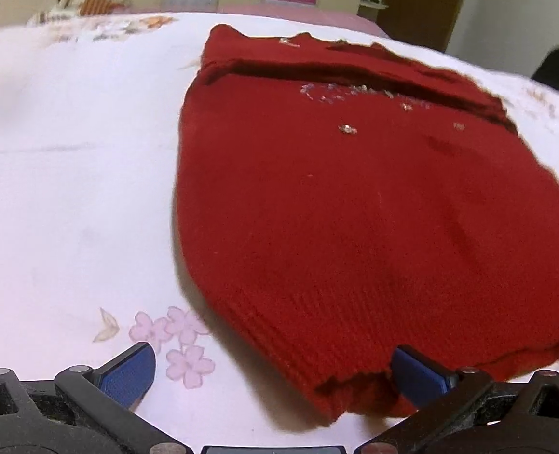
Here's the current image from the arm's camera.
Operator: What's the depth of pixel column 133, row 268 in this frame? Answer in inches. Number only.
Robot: 6.6
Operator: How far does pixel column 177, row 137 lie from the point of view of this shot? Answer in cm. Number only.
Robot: 25.5
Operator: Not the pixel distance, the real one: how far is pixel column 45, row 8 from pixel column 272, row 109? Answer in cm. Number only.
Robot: 196.5
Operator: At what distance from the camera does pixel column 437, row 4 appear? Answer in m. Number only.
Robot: 2.794
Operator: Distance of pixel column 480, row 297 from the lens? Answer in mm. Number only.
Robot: 188
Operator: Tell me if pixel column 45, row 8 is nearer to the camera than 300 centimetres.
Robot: Yep.
